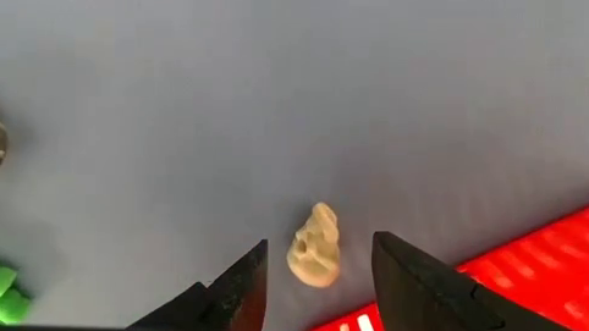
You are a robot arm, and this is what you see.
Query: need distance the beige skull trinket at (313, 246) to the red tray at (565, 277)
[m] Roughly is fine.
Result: 0.07
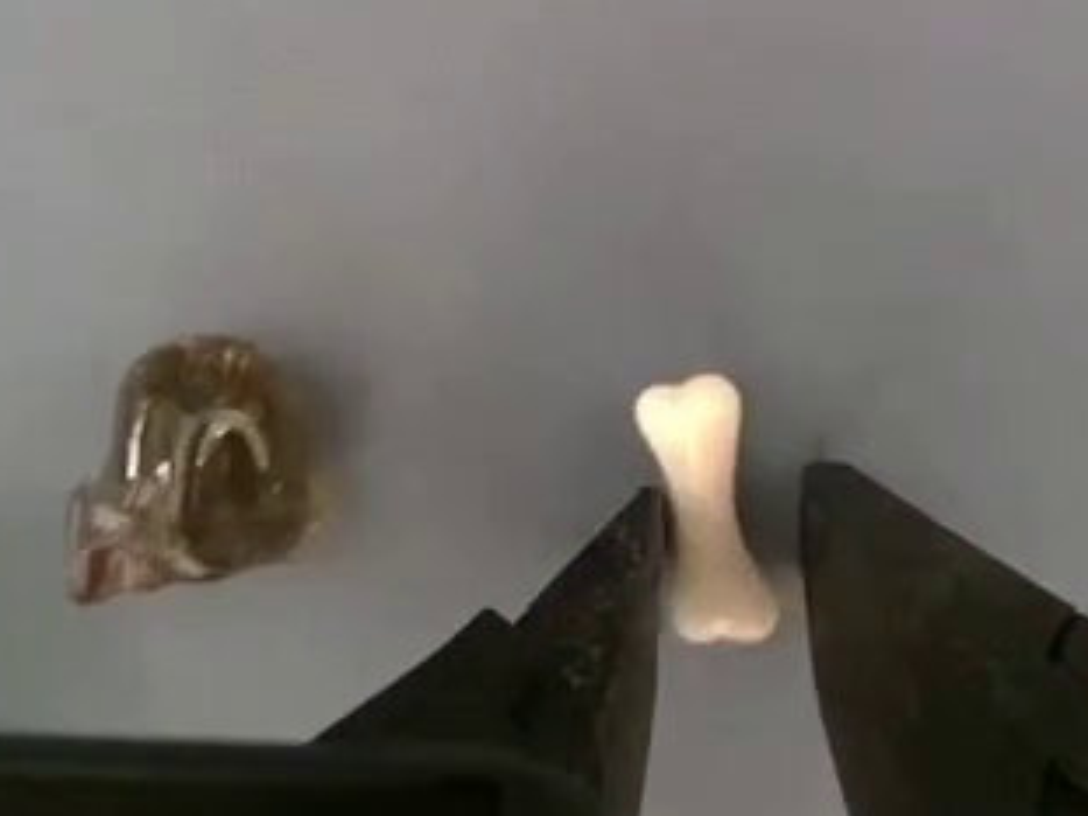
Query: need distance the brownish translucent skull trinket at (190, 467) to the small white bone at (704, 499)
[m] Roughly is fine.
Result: 0.05
